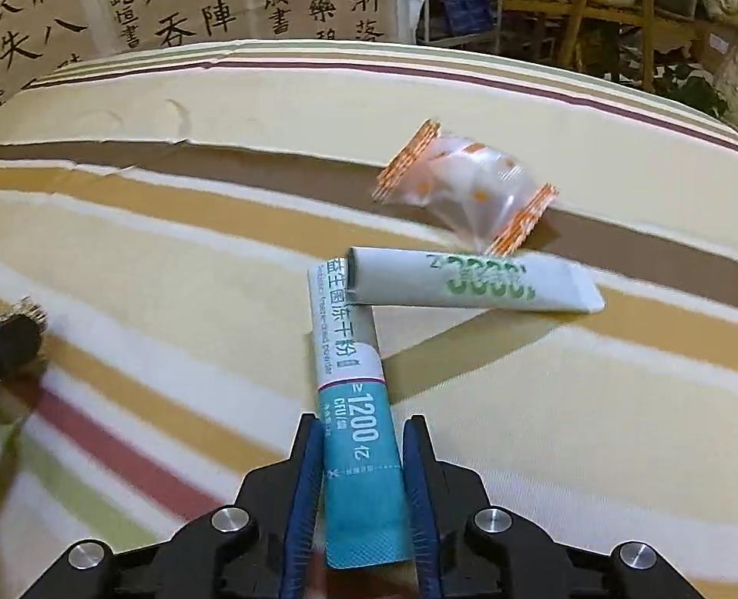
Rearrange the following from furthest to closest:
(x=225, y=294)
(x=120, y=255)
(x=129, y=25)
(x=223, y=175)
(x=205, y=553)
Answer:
(x=129, y=25), (x=223, y=175), (x=120, y=255), (x=225, y=294), (x=205, y=553)

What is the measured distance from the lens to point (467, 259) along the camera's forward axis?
0.145 meters

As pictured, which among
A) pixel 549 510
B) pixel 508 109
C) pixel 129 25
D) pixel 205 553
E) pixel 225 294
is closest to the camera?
pixel 205 553

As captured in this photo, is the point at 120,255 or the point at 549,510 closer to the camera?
the point at 549,510

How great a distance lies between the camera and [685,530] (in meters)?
0.103

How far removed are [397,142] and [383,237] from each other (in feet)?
0.246

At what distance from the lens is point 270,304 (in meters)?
0.172

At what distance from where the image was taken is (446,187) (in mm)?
190

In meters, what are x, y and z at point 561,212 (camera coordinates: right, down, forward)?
(0.084, -0.038, 0.193)

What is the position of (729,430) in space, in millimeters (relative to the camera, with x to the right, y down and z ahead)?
(120, 42, 120)

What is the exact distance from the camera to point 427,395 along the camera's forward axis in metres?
0.142

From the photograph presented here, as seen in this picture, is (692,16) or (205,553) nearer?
(205,553)

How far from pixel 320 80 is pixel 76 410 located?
256 mm

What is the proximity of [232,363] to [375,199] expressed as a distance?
0.315 feet

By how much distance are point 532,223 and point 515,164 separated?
2.7 centimetres

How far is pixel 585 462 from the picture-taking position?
0.401 feet

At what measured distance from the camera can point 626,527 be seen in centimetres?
10.7

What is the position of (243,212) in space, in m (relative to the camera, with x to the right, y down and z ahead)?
(-0.057, -0.040, 0.209)

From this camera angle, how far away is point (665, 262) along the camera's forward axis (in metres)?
0.170

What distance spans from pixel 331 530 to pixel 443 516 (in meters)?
0.036

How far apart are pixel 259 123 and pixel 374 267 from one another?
17.6cm

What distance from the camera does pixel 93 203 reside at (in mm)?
230

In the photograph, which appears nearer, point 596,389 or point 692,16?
point 596,389
